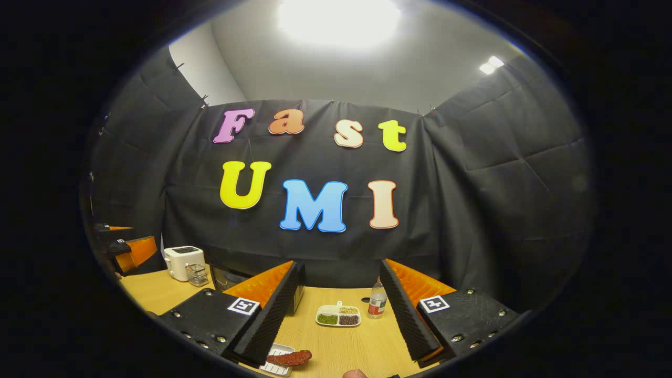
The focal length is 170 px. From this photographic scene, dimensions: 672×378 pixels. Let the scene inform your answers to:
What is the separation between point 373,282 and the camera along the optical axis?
0.768 metres

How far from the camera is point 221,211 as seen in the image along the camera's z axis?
828 millimetres

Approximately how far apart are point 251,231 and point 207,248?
1.271 ft

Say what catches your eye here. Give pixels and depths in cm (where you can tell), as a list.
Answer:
- small wire rack [196, 274]
- plastic bottle [376, 305]: 43.5 cm
- small white tray [278, 369]
- oven [226, 276]: 44.9 cm

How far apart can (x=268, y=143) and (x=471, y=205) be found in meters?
1.223

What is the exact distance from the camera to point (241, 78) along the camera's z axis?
1.637 m

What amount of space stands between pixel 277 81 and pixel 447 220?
2631mm

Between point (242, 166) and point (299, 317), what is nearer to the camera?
point (299, 317)

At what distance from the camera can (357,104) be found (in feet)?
3.412

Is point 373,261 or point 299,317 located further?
point 373,261

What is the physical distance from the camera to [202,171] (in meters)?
0.844

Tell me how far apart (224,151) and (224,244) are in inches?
25.78

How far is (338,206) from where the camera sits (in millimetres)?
865

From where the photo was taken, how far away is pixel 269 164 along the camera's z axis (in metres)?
0.895

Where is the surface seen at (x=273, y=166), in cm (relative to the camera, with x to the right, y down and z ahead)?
(-36.4, -16.5, 89.9)

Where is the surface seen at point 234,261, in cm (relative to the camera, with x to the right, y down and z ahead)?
(-60.4, 46.1, 78.6)

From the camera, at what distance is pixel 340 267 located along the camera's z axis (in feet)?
2.603
